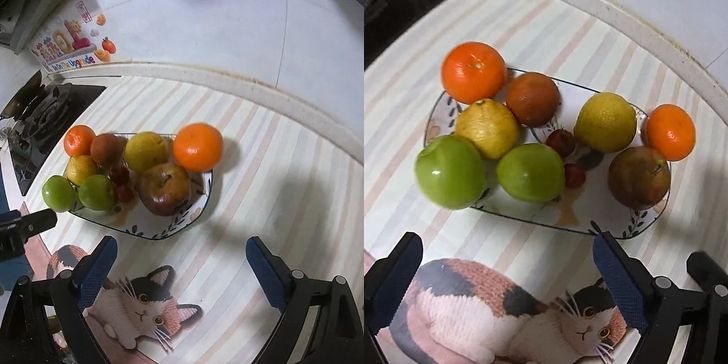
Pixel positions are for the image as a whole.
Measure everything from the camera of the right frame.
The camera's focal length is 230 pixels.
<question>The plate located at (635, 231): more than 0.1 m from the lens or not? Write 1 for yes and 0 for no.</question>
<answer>1</answer>
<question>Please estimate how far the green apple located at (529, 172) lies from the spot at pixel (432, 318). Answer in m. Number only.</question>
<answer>0.187</answer>
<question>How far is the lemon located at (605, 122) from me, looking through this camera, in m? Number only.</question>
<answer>0.207</answer>
